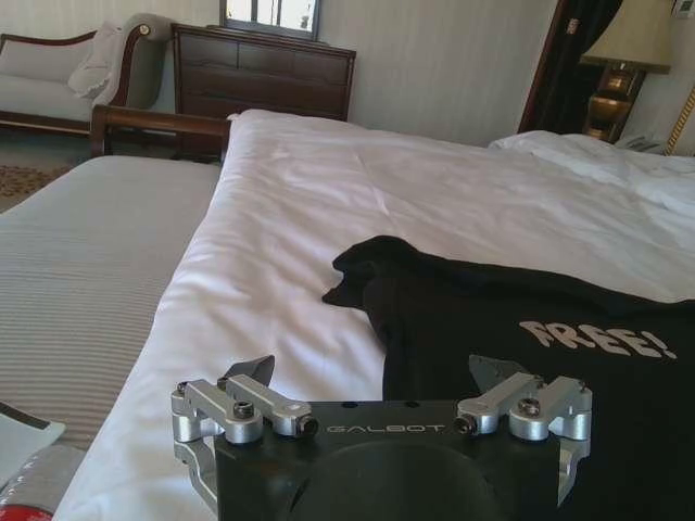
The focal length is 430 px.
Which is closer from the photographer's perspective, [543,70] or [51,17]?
[51,17]

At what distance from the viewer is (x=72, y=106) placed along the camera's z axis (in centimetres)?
258.5

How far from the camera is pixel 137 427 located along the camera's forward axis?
0.305 metres

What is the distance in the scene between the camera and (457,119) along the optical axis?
361.5 cm

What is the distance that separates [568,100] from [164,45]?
119.39 inches

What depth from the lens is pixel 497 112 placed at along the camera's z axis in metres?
3.632

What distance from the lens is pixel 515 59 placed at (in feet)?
11.326

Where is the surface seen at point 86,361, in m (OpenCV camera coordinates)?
(-0.357, 0.129, 0.578)

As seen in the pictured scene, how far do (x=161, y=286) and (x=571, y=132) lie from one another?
3.643 metres

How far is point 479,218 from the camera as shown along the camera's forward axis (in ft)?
2.670

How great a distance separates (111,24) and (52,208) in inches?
102.09

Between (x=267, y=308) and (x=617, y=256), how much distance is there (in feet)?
2.130

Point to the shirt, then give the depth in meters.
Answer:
[542,326], 0.474 meters

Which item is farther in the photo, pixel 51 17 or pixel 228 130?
pixel 51 17

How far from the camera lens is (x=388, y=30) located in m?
3.232

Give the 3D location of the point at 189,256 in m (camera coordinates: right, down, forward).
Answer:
(-0.209, -0.013, 0.560)

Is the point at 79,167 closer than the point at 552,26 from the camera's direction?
Yes

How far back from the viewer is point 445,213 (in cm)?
80.8
